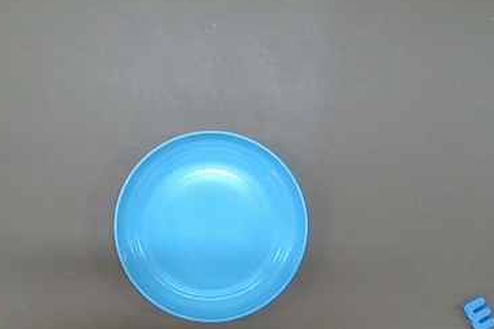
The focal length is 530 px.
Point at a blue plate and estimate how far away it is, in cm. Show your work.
Pixel: (211, 225)
Edges: (114, 226), (308, 226)
Span in pixels = 308 − 114 = 194 px
Real span ≈ 19.8 cm
Depth = focal length × real span ÷ span in pixels = 530 × 19.8 ÷ 194 = 54.1 cm
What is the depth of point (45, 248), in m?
0.56
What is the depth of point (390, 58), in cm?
52.8
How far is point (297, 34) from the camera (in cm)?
52.6
